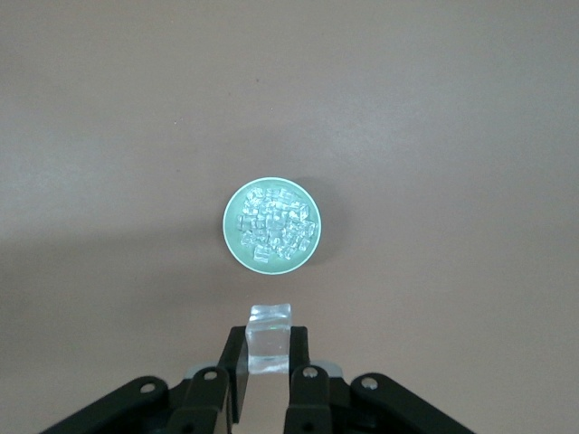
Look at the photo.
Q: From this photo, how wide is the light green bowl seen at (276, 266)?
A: 13.6 centimeters
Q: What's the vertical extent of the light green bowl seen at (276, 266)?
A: 4.3 centimeters
